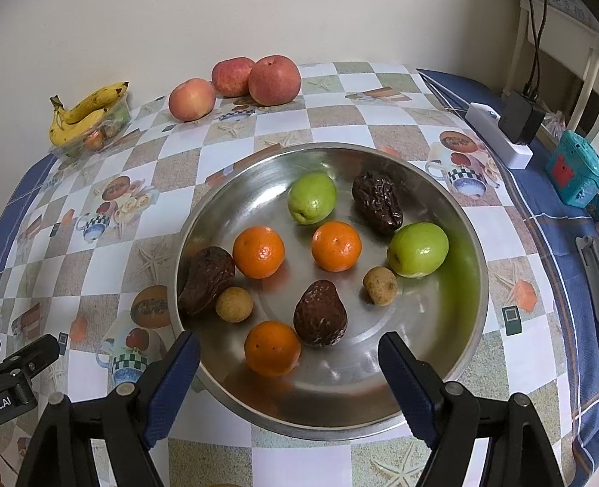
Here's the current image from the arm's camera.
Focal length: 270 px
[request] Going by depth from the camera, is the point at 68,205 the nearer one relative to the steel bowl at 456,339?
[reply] no
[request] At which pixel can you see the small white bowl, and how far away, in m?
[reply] I'd need a view that shows the small white bowl, and this one doesn't.
